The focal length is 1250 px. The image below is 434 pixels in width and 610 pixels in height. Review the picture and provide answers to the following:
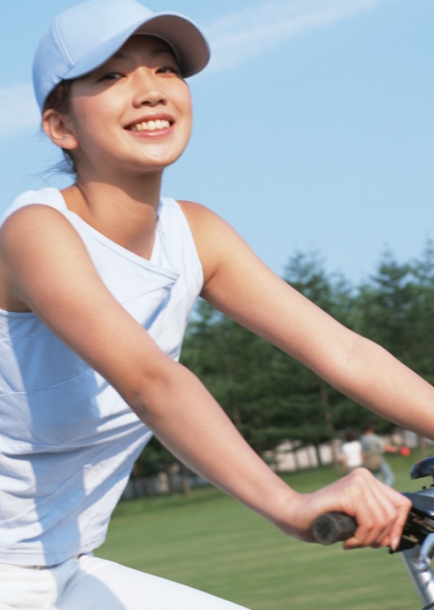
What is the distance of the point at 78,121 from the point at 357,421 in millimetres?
59609

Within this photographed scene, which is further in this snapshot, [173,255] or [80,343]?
[173,255]

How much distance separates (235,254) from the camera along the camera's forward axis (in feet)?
10.1

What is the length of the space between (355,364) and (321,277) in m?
60.6

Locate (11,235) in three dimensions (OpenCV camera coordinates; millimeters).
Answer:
(-421, -141, 2547)

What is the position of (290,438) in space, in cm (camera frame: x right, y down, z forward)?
(359, 648, 6085)

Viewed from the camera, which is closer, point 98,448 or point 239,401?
point 98,448

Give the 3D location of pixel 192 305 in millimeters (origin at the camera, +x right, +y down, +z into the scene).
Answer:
(-60, 0, 3048)

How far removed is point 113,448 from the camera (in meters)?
2.87

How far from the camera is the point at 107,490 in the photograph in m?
2.94

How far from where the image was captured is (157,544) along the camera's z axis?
24.0 meters

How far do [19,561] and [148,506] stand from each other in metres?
49.6

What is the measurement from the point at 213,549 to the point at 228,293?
1690 centimetres

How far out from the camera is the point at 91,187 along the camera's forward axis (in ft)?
9.25

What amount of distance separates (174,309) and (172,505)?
4608 cm

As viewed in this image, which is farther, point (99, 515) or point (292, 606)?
point (292, 606)

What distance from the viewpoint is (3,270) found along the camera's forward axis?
258 cm

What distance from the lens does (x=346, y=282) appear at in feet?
232

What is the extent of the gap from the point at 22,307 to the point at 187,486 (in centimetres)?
5596

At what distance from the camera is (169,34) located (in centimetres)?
274

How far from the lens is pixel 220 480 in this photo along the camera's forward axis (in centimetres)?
226

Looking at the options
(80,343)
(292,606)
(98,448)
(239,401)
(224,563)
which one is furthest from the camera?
(239,401)

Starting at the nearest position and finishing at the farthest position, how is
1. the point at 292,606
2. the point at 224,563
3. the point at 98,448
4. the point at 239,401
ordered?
the point at 98,448 → the point at 292,606 → the point at 224,563 → the point at 239,401
